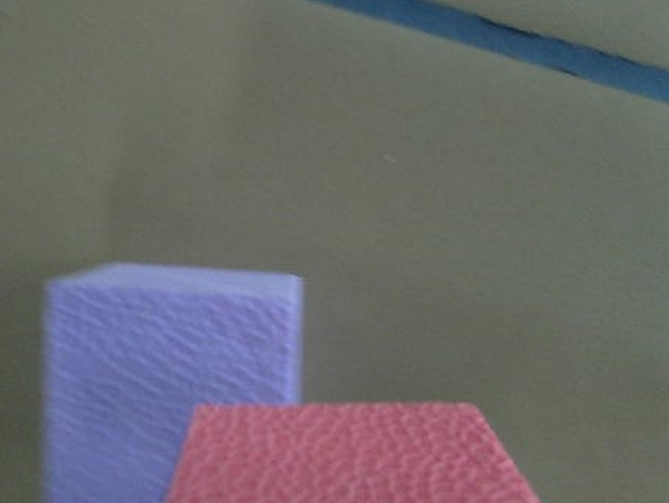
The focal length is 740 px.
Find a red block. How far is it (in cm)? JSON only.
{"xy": [312, 486], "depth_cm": 10.1}
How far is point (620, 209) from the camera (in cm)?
23.2
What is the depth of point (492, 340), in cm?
23.4
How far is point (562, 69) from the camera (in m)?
0.234
